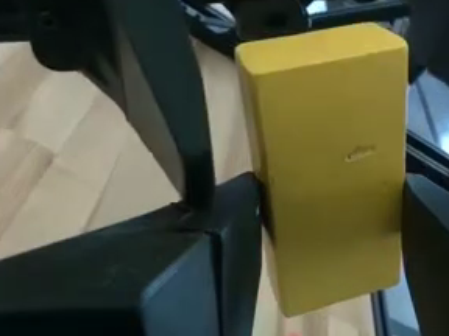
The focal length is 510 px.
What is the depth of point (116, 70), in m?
0.097
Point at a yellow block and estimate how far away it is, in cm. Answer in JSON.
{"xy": [325, 80], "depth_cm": 8.5}
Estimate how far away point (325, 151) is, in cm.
9.1
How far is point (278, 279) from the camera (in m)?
0.102
